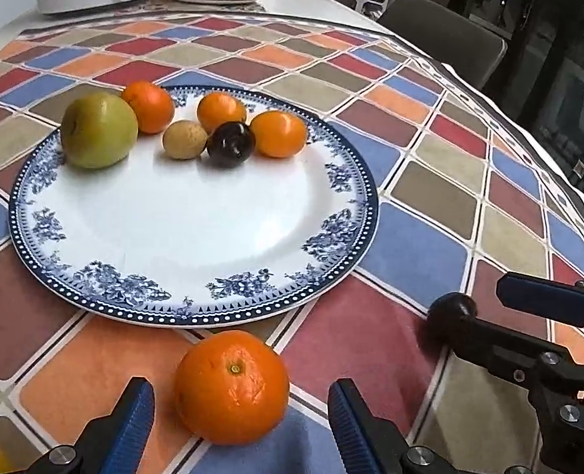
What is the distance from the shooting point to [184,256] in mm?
167

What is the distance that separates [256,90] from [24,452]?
321mm

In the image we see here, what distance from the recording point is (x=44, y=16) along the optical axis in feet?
1.740

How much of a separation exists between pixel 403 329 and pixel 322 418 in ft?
0.207

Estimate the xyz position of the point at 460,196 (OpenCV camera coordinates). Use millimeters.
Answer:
(134, -36, 269)

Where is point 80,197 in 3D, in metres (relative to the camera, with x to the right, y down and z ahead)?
(-0.116, -0.026, 0.180)

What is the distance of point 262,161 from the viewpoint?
0.233m

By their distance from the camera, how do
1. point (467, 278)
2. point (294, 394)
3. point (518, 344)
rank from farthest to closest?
point (467, 278) → point (294, 394) → point (518, 344)

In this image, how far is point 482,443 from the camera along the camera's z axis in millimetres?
135

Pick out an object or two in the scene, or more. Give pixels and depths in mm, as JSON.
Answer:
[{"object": "dark plum", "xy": [228, 143], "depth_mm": 210}, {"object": "tan round fruit", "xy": [181, 140], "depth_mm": 208}, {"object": "blue-rimmed white plate", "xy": [340, 168], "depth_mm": 232}, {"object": "larger orange", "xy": [231, 395], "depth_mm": 102}, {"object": "green apple", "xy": [97, 129], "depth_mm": 177}]

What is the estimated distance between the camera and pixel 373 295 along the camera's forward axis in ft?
0.591

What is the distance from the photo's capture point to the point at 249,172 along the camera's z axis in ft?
0.732

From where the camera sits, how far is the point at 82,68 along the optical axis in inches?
12.67

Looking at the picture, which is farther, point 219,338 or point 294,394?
point 294,394

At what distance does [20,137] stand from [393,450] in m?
0.307

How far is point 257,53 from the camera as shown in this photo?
403mm

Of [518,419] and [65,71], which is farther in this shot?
[65,71]

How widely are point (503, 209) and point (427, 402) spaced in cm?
20.6
